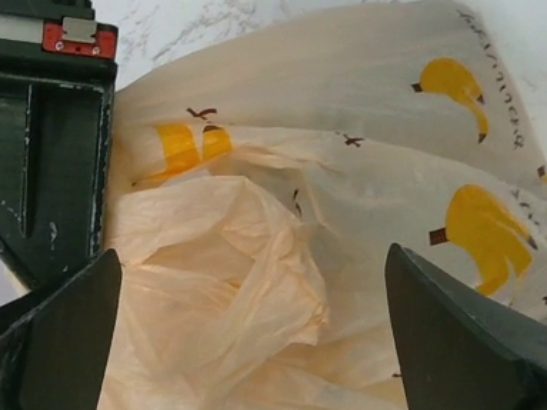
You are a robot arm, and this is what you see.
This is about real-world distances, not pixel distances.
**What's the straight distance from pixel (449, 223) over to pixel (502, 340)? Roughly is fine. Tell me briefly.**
Pixel (449, 223) and pixel (502, 340) sit about 124 millimetres from each other.

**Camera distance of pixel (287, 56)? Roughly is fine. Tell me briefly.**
The depth of pixel (287, 56) is 244 millimetres.

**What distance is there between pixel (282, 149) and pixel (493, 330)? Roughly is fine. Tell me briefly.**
Going straight from pixel (282, 149) to pixel (493, 330) covers 113 millimetres.

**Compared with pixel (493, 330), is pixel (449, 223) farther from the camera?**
Yes

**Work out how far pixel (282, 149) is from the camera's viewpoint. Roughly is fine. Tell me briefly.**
From the lens, pixel (282, 149) is about 192 millimetres away.

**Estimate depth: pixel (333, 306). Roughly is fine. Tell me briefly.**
Along the camera's viewing axis, pixel (333, 306) is 195 millimetres out.

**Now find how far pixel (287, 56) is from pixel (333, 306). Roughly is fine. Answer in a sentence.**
Pixel (287, 56) lies at a distance from pixel (333, 306) of about 112 millimetres.

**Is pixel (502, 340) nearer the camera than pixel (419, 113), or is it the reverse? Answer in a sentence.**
Between pixel (502, 340) and pixel (419, 113), the one that comes first in depth is pixel (502, 340).

